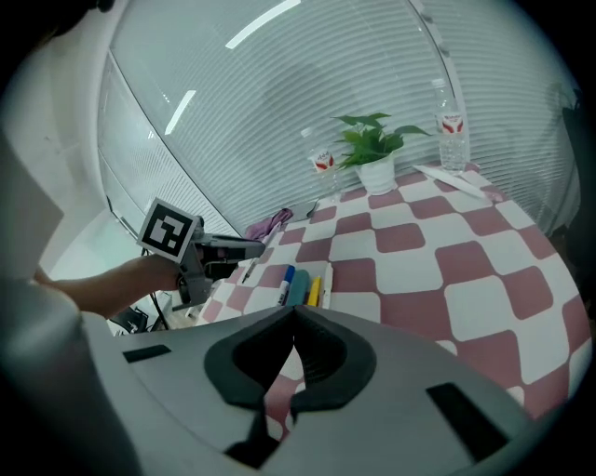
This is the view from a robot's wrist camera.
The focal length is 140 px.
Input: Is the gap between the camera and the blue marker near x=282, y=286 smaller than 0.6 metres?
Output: yes
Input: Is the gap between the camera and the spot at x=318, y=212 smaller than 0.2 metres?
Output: no
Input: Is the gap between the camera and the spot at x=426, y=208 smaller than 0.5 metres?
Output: yes
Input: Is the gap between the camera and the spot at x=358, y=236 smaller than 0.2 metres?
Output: no
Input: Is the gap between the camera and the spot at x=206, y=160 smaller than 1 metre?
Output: yes
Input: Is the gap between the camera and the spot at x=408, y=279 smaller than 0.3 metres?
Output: yes
